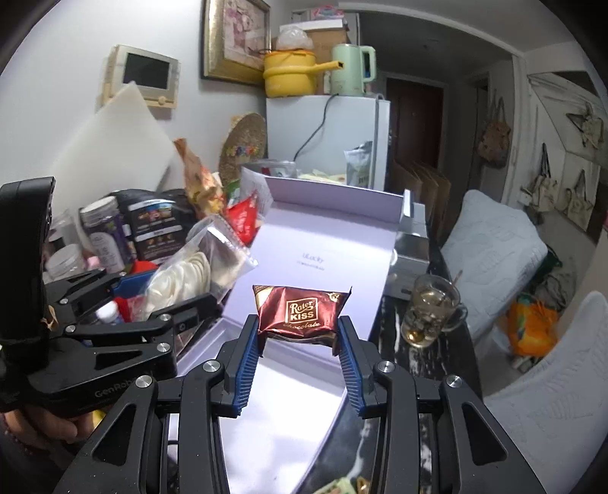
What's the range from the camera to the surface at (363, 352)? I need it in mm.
That's 87 mm.

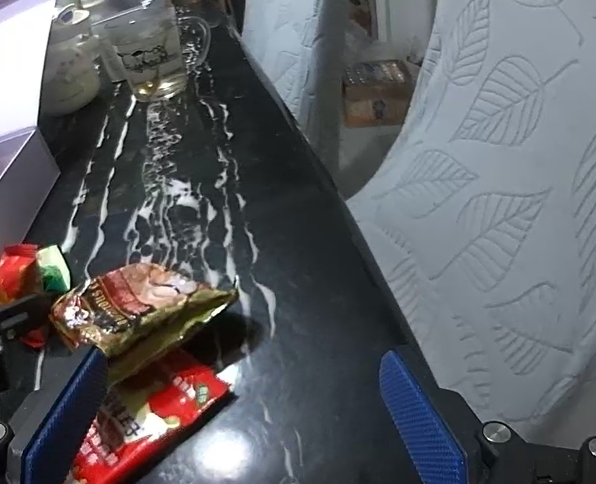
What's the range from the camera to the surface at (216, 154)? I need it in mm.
That's 343 mm.

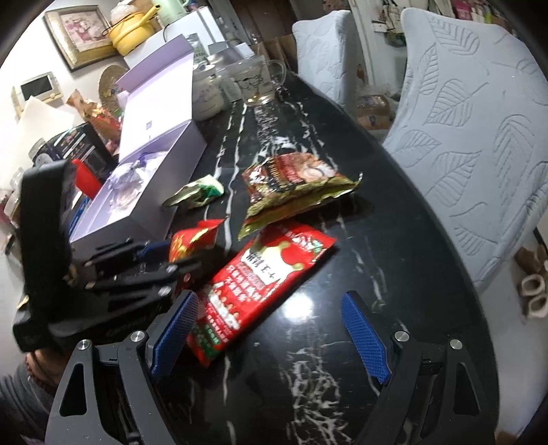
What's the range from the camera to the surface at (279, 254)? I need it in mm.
That's 155 mm.

